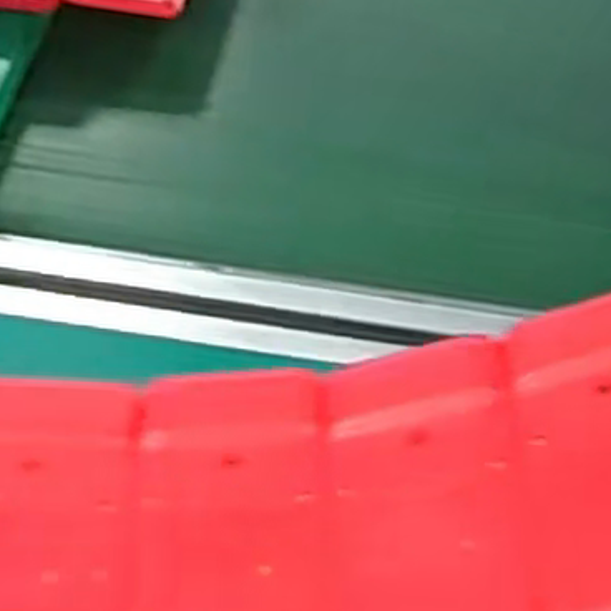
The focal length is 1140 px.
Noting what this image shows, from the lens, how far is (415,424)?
362mm

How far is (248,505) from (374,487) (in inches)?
1.56

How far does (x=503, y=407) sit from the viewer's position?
35.6 centimetres

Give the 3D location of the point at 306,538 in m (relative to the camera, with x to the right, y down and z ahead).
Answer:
(0.001, 0.071, 0.347)

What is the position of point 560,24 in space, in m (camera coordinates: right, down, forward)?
(0.150, -0.165, 0.663)

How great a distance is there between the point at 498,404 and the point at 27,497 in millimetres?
149

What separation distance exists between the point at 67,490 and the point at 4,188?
265 millimetres

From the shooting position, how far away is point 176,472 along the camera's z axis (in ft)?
1.216

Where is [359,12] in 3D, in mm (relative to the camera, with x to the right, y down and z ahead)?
(32, -171, 670)

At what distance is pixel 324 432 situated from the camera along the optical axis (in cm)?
37.3

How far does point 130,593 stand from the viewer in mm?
340

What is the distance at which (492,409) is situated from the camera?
0.357 metres

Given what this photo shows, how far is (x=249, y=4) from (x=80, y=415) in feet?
1.121

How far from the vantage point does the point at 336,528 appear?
34.7 centimetres

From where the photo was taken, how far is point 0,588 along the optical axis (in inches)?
13.37

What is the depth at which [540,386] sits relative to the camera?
1.167 ft

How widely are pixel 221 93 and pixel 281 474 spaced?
306mm
